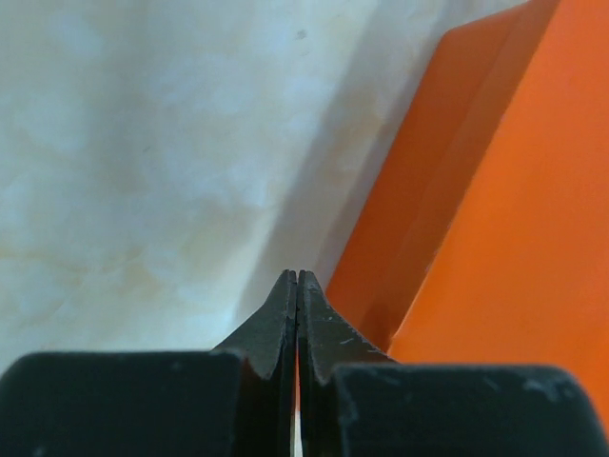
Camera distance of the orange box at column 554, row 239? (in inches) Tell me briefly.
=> 5.7 inches, roughly.
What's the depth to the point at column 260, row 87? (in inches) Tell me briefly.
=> Maybe 6.6 inches.
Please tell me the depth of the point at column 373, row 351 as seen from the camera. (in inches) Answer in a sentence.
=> I'd estimate 3.2 inches.
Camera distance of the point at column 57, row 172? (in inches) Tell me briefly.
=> Estimated at 5.9 inches.
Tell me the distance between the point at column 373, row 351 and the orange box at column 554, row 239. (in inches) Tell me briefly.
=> About 4.0 inches.
